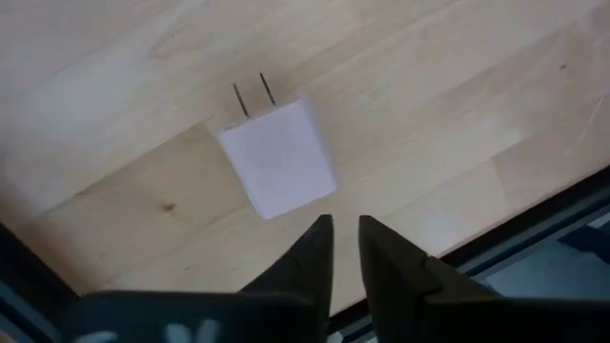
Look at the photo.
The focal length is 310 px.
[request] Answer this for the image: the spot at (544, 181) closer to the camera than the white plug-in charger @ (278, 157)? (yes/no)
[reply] No
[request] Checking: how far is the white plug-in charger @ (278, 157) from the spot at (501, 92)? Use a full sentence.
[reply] Going straight from the white plug-in charger @ (278, 157) to the spot at (501, 92) covers 131 millimetres.
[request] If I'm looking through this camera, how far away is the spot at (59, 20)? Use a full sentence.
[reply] In camera coordinates, the spot at (59, 20) has a depth of 120 millimetres.
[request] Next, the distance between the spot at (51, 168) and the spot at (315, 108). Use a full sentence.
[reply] The distance from the spot at (51, 168) to the spot at (315, 108) is 122 millimetres.
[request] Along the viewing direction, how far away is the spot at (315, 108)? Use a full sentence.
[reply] The range from the camera to the spot at (315, 108) is 150 millimetres.
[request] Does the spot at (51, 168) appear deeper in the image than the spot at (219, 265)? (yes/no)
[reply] No
